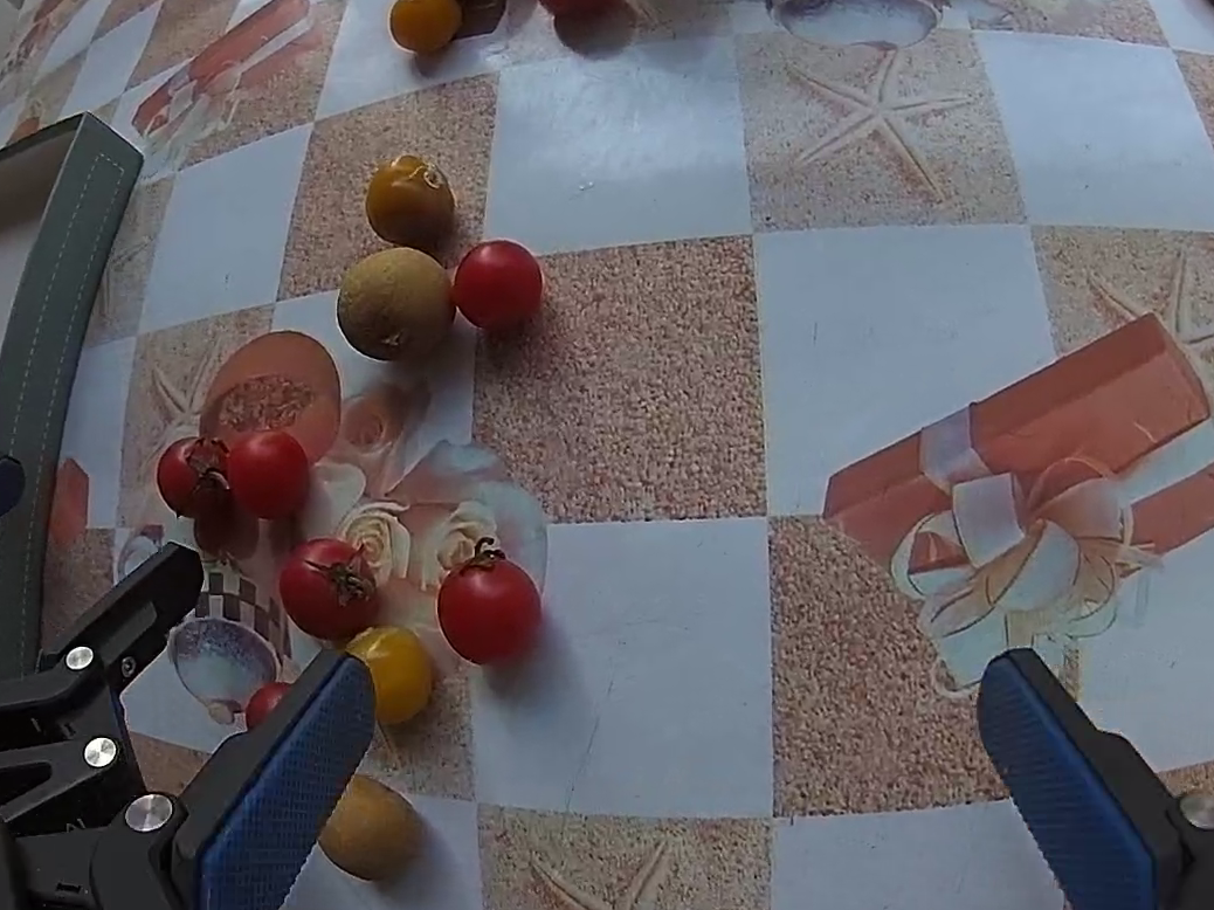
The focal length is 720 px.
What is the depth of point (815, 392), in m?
0.15
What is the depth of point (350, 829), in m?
0.13
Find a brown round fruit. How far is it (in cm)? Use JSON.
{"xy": [395, 295], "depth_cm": 14.6}
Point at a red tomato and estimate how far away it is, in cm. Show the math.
Location: (499, 278)
Opposite edges: (497, 241), (497, 331)
Size in pixels = 331 - 241 = 90 px
Actual size ≈ 2.0 cm
Depth = focal length · actual size / size in pixels = 720 · 2.0 / 90 = 16.0 cm
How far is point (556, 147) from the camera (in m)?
0.17
